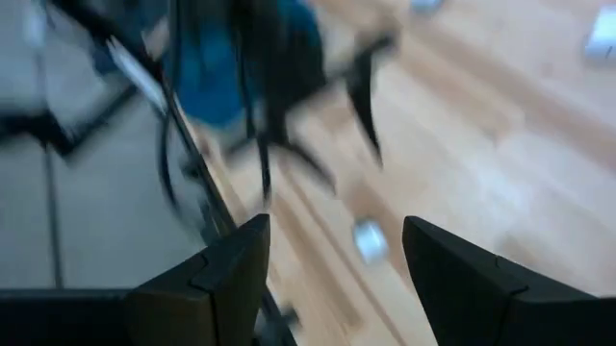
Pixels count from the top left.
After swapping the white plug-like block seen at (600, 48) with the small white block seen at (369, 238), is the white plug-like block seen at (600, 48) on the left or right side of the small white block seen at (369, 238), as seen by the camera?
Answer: left
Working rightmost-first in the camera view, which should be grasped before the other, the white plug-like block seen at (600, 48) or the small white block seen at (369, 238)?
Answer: the white plug-like block
